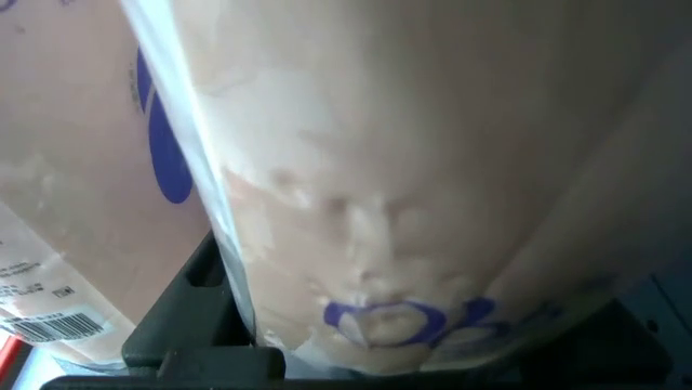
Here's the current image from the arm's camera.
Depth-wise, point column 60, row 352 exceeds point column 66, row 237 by 3.9 cm.
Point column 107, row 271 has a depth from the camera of 13.2 cm.
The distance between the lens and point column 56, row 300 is 12.6 cm.
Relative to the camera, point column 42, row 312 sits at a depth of 12.8 cm.
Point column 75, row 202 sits 11.6 cm from the camera.
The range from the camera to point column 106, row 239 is 12.9 cm.
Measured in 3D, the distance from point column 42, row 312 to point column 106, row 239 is 3.4 cm.
